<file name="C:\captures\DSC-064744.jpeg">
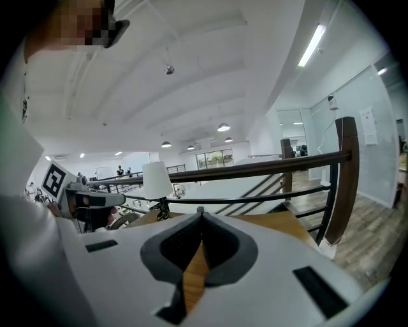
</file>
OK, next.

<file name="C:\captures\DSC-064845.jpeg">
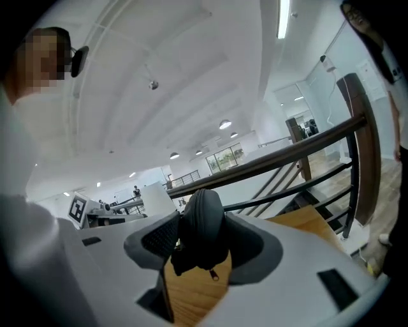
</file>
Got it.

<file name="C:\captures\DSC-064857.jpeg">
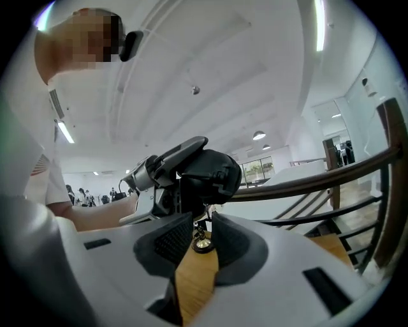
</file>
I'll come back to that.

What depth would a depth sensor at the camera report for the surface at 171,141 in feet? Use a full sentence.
Looking through the camera, the surface at 171,141 is about 16.4 feet away.
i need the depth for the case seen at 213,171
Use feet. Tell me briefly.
The case seen at 213,171 sits 0.5 feet from the camera.
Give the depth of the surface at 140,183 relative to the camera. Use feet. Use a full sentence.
The z-distance from the camera to the surface at 140,183 is 0.5 feet.
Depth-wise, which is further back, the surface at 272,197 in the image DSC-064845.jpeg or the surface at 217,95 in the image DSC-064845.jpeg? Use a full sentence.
Comparing how far the surface at 272,197 in the image DSC-064845.jpeg and the surface at 217,95 in the image DSC-064845.jpeg are from the camera, the farther is the surface at 217,95 in the image DSC-064845.jpeg.
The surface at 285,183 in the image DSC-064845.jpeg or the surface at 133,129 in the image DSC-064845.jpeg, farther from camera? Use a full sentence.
Comparing the surface at 285,183 in the image DSC-064845.jpeg with the surface at 133,129 in the image DSC-064845.jpeg, the object at greater depth is the surface at 133,129 in the image DSC-064845.jpeg.
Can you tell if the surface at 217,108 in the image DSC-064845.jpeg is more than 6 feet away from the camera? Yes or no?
yes
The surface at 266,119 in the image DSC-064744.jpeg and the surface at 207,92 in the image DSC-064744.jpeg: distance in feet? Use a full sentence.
The segment joining the surface at 266,119 in the image DSC-064744.jpeg and the surface at 207,92 in the image DSC-064744.jpeg has a length of 7.5 feet.
